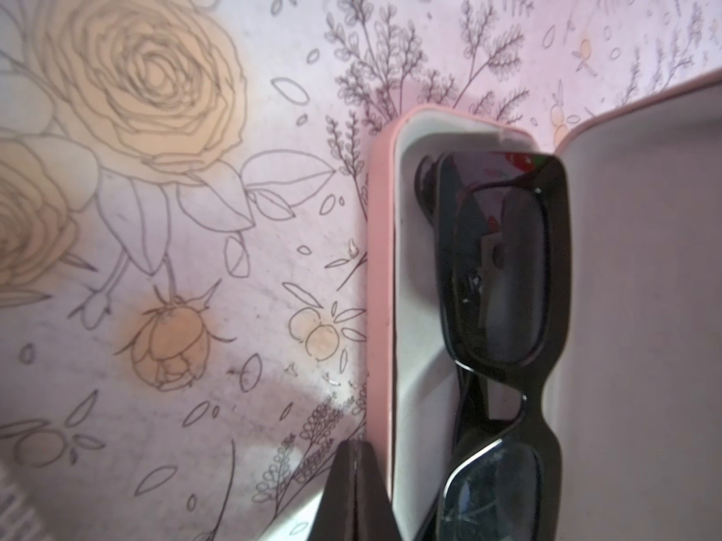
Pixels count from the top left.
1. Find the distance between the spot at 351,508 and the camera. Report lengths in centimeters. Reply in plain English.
6.7 centimeters or so.
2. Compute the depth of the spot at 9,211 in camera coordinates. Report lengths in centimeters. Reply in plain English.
The spot at 9,211 sits about 5.8 centimeters away.
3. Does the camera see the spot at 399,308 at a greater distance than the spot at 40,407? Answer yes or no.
yes
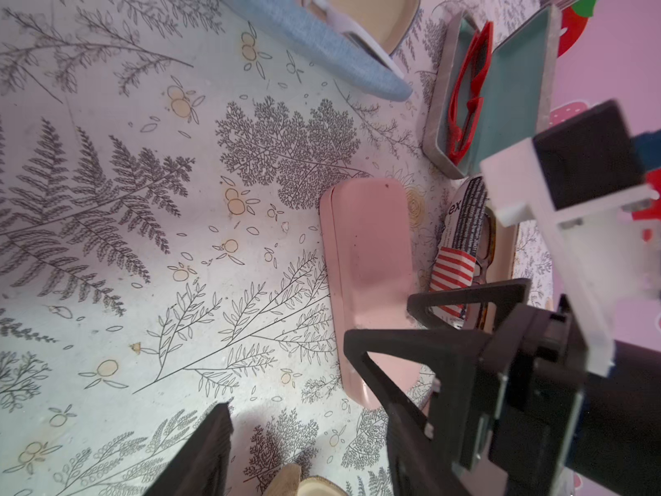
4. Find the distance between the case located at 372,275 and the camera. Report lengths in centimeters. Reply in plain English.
20.7 centimeters or so.
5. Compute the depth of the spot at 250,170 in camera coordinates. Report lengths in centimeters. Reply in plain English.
The spot at 250,170 sits about 18.4 centimeters away.
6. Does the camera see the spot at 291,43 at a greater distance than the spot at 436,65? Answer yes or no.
no
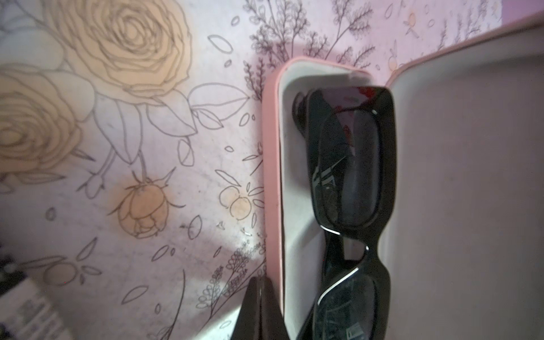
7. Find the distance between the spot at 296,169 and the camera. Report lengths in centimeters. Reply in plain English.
9.7 centimeters or so.
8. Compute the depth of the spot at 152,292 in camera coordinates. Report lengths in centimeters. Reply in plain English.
The spot at 152,292 sits about 7.6 centimeters away.
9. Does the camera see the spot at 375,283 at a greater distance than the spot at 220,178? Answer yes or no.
yes
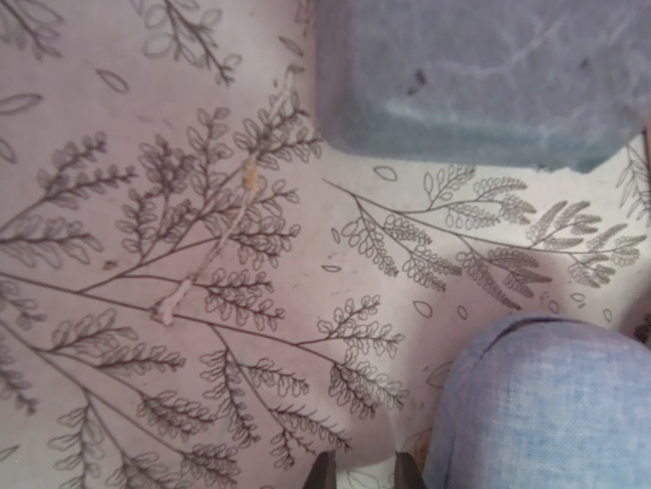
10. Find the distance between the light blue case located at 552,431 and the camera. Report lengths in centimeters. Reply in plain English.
6.7 centimeters or so.
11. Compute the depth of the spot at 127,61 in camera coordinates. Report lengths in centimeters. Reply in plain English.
The spot at 127,61 sits about 7.9 centimeters away.
